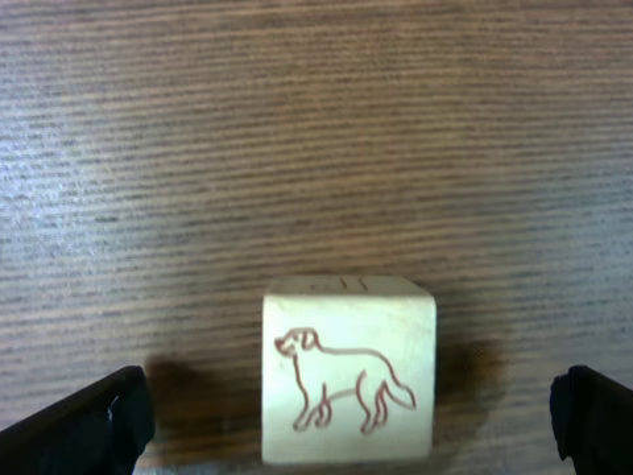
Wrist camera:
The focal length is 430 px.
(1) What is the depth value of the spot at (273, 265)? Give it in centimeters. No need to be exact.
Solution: 10 cm.
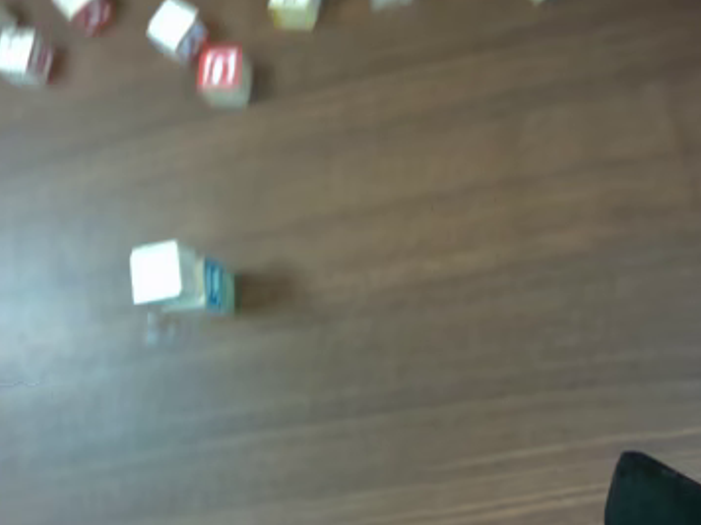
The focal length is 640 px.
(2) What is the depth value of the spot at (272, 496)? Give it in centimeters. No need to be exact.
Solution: 42 cm.
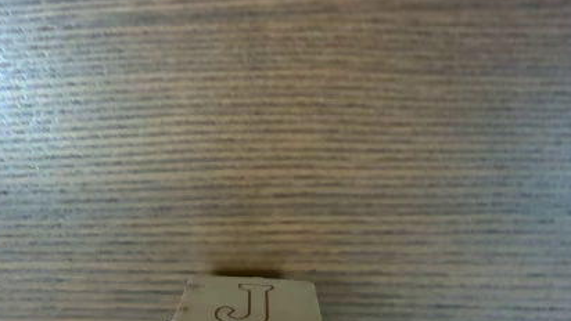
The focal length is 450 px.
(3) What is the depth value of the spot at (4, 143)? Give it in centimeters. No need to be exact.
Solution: 11 cm.
